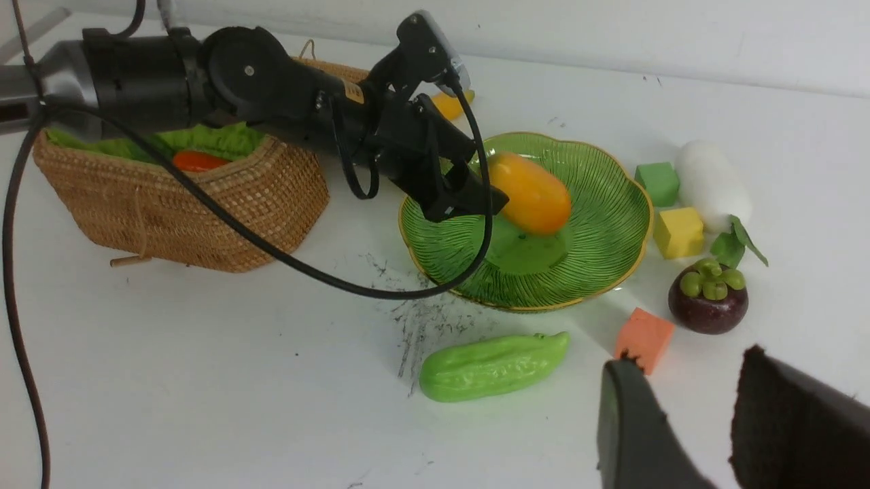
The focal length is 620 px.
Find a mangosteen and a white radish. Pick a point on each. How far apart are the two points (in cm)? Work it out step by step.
Mangosteen: pixel (708, 297), depth ≈ 51.8 cm
White radish: pixel (714, 192), depth ≈ 59.5 cm
Difference across the image ≈ 10.3 cm
Depth difference = 59.5 - 51.8 = 7.7 cm
Distance = √(difference across the image² + depth difference²) = √(10.3² + 7.7²) = 12.9 cm
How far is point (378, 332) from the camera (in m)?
0.580
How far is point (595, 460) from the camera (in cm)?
48.2
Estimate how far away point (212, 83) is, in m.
0.382
